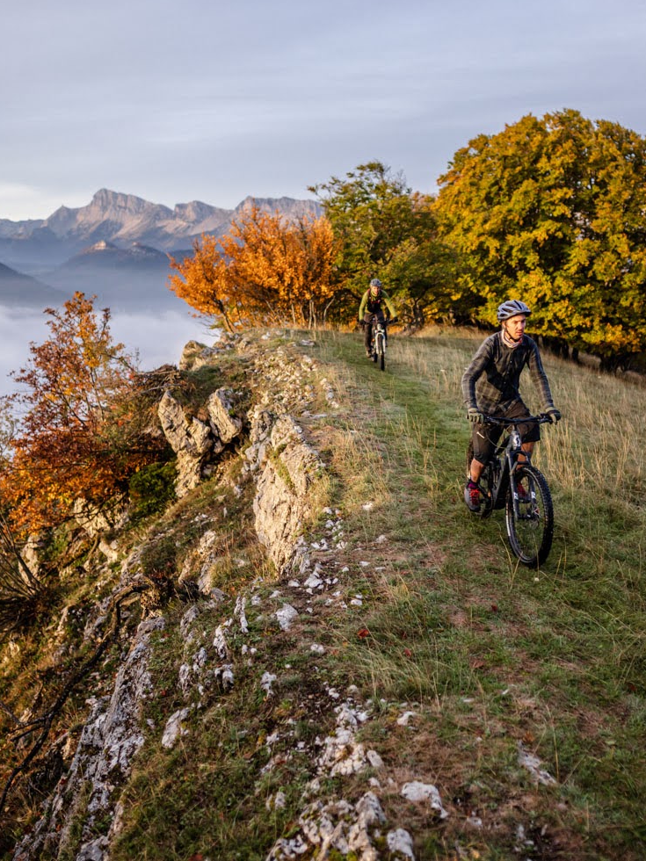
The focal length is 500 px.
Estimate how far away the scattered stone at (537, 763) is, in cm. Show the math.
Endpoints: (518, 745), (556, 784)
Actual size ≈ 36.2 cm
Apparent size = sqrt((556 - 518)^2 + (784 - 745)^2) = 54 px
Distance from the camera = focal length * actual size / apparent size = 500 * 36.2 / 54 = 335.2 cm
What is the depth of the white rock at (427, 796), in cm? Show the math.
Endpoints: (401, 789), (447, 814)
Actual size ≈ 32.2 cm
Apparent size = sqrt((447 - 401)^2 + (814 - 789)^2) = 52 px
Distance from the camera = focal length * actual size / apparent size = 500 * 32.2 / 52 = 309.6 cm
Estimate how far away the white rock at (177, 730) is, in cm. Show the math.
Endpoints: (179, 709), (170, 747)
Actual size ≈ 33.6 cm
Apparent size = sqrt((179 - 170)^2 + (747 - 709)^2) = 39 px
Distance from the camera = focal length * actual size / apparent size = 500 * 33.6 / 39 = 430.8 cm
